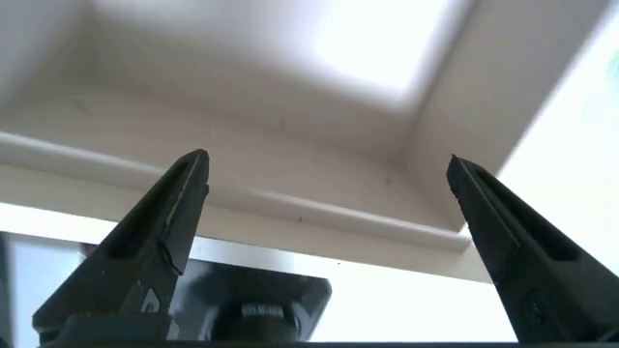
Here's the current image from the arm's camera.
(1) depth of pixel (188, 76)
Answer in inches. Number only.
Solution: 11.5
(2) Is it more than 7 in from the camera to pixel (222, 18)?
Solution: yes
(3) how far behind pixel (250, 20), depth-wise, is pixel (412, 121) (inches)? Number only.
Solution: 2.5
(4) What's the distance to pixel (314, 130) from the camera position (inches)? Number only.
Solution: 13.2
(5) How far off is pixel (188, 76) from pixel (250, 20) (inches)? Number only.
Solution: 3.1
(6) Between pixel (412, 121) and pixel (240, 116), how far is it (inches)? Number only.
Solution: 7.1
